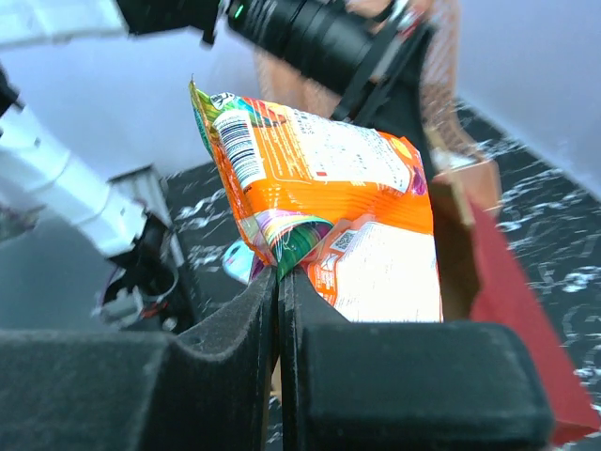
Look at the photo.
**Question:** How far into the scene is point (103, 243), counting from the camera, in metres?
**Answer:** approx. 0.465 metres

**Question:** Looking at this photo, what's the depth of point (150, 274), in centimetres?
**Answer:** approx. 51.9 centimetres

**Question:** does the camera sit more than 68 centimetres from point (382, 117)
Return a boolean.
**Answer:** false

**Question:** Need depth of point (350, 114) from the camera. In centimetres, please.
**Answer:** approx. 27.8 centimetres

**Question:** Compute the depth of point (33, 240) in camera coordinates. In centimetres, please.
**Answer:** approx. 69.6 centimetres

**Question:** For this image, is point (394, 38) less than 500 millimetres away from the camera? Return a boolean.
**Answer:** true

